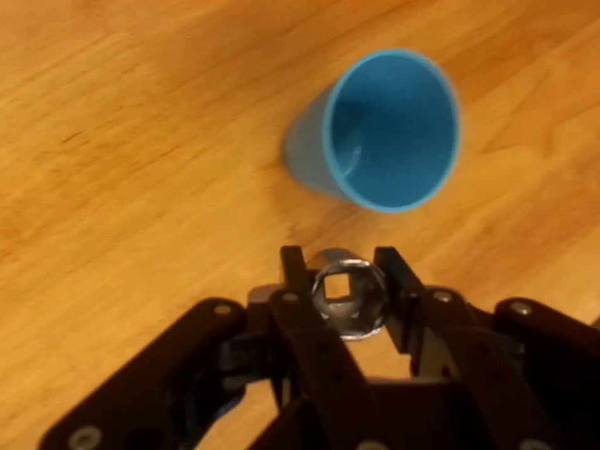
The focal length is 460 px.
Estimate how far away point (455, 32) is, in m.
0.320
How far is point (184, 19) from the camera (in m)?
0.265
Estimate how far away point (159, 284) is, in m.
0.272
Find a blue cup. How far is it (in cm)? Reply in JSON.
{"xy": [370, 142], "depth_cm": 28.2}
